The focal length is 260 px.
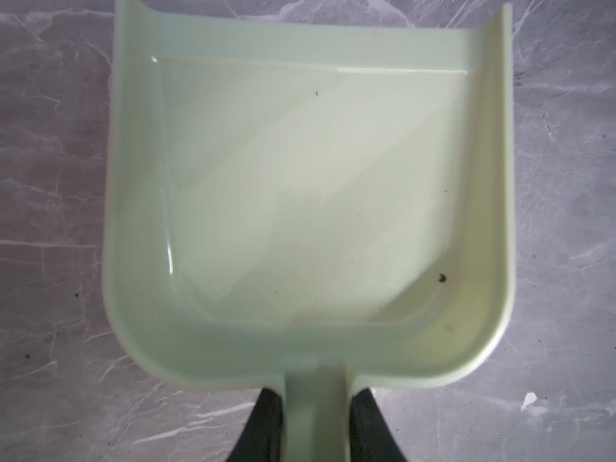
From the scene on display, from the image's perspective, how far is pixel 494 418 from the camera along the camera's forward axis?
0.550ft

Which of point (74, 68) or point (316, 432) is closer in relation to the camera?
point (316, 432)

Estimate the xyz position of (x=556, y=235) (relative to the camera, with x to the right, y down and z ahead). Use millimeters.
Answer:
(167, 3, 167)

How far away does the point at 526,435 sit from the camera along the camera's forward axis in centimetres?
16.8

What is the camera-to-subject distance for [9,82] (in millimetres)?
163

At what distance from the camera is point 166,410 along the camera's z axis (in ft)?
0.540

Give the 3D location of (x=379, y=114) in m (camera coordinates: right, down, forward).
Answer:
(0.040, -0.060, 0.140)

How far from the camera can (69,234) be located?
164 mm

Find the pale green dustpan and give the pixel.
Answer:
[306,191]

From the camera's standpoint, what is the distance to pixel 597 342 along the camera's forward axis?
0.168 meters

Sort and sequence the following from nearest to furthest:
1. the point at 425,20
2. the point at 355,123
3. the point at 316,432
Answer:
the point at 316,432 → the point at 355,123 → the point at 425,20

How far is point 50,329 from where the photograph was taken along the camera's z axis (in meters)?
0.164

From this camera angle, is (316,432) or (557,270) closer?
(316,432)

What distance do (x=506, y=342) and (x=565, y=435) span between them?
71 millimetres

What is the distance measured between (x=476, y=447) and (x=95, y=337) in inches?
9.85

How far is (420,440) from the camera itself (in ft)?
0.547

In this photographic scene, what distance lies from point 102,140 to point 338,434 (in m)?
0.194
